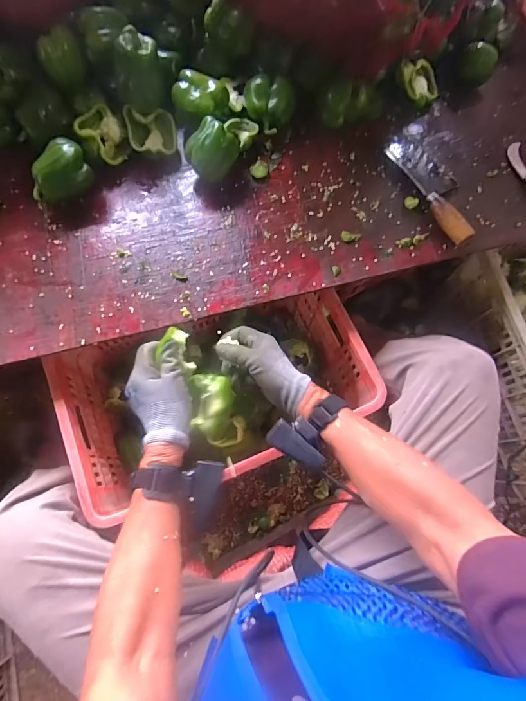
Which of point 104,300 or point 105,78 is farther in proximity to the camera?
point 105,78

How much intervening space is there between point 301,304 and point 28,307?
521 mm

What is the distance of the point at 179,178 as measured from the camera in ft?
2.19

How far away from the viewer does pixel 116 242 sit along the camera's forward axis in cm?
60.8

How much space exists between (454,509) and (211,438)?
41.8cm

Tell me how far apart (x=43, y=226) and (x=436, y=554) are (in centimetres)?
72.2

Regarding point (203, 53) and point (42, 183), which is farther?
point (203, 53)

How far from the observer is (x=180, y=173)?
26.38 inches

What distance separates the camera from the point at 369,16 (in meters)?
0.56

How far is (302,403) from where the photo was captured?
0.45m

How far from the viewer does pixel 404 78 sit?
700 millimetres

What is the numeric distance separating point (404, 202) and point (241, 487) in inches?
25.99

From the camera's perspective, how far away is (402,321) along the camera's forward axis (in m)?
0.97

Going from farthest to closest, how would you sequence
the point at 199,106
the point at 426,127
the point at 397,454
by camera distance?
1. the point at 426,127
2. the point at 199,106
3. the point at 397,454

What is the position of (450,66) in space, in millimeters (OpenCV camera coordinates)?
(376, -571, 763)

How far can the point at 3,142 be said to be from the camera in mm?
647

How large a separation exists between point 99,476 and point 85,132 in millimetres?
570

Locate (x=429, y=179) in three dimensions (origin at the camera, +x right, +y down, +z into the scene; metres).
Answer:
(0.297, -0.305, 0.671)

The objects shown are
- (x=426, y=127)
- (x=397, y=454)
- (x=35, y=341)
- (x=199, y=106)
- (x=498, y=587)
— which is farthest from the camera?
(x=426, y=127)

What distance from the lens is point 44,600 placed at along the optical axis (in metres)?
0.37

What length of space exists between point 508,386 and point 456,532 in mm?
493

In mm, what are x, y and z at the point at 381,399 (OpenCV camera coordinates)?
(195, 81, 609)

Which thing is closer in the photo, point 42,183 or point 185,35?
point 42,183
